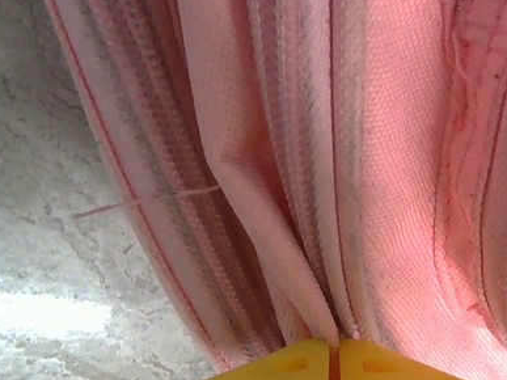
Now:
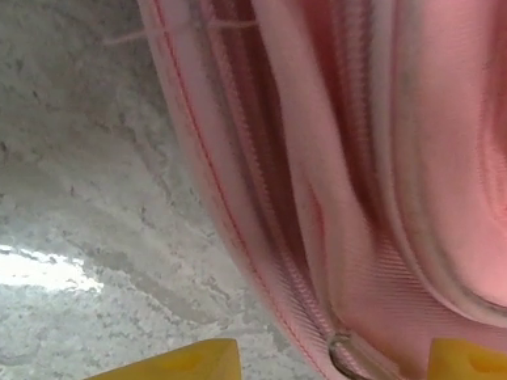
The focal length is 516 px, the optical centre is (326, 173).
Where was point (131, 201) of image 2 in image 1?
[62, 288]
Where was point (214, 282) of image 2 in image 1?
[156, 359]
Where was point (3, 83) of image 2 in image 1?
out of view
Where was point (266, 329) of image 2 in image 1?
out of view
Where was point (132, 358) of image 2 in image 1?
out of view
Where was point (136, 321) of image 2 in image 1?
out of view
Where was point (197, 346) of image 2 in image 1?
on the gripper
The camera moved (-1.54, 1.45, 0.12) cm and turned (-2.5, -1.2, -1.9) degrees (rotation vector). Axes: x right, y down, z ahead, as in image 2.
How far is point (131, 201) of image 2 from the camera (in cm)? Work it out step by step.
In image 1: (62, 288)
Lens distortion: small
With the camera's turn undone = (62, 288) rotated by (2.5, 1.2, 1.9) degrees = (74, 255)
Disparity in x = 74 − 131 = -57 px
Pixels from centre = 74 − 326 = -252 px
Depth = (focal length × move right − pixels from centre × move ahead) / disparity = (516 × (-1.54) − (-252) × 0.12) / (-57) = (-794.64 − (-30.24)) / (-57) = -764.4 / (-57) = 13.4 cm
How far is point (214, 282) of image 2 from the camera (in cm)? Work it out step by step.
In image 1: (156, 359)
Lens distortion: small
With the camera's turn undone = (156, 359) rotated by (2.5, 1.2, 1.9) degrees = (165, 327)
Disparity in x = 165 − 214 = -49 px
Pixels from centre = 165 − 326 = -161 px
Depth = (focal length × move right − pixels from centre × move ahead) / disparity = (516 × (-1.54) − (-161) × 0.12) / (-49) = (-794.64 − (-19.32)) / (-49) = -775.32 / (-49) = 15.8 cm
